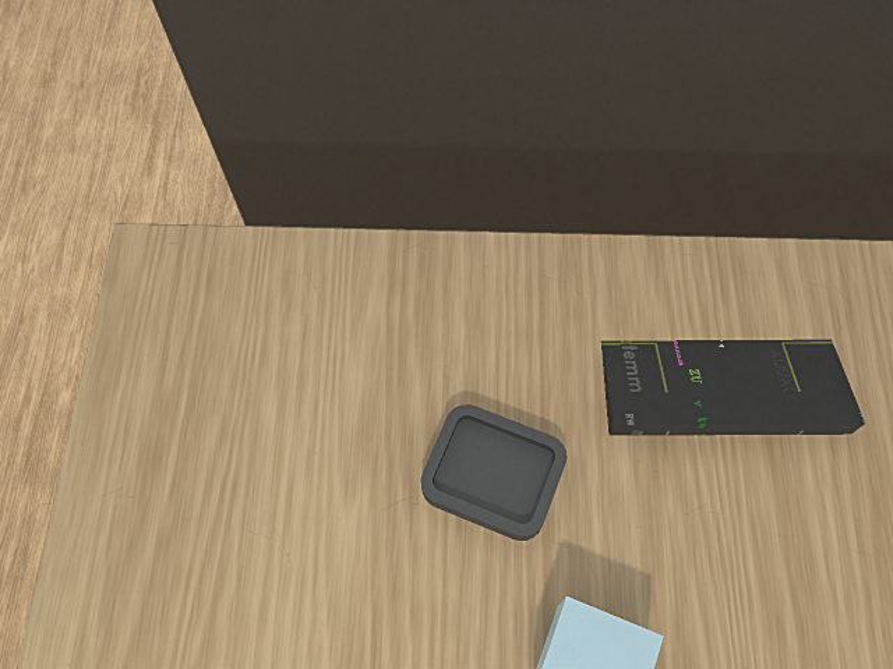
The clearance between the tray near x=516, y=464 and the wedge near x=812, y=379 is 3.4 centimeters.
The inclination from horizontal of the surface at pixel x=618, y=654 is 0°.
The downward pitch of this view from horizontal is 66°.
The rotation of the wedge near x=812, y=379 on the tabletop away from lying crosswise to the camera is 0°.
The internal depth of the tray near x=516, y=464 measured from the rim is 0.8 centimeters.
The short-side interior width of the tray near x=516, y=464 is 5.3 centimeters.
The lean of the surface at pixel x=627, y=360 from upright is 72°.
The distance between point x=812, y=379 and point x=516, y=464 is 20.3 centimeters.
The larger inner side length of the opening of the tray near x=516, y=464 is 6.6 centimeters.
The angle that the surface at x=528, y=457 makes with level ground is 0°.
